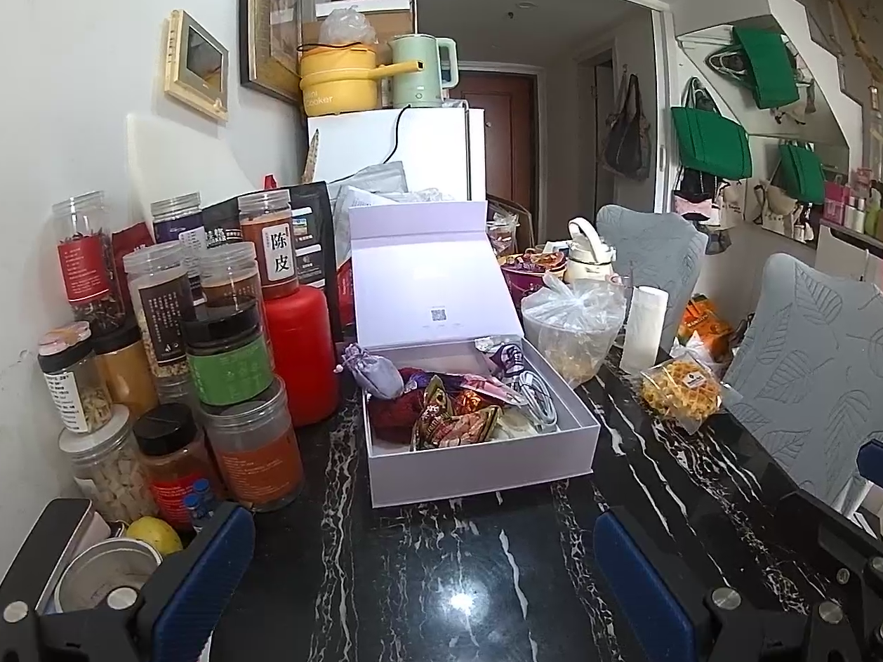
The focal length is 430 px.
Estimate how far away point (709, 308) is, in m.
1.919
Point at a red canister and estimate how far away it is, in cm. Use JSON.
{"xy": [302, 347], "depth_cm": 45.9}
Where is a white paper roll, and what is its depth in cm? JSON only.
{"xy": [650, 302], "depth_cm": 53.0}
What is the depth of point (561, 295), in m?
0.568
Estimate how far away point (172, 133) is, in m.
0.485
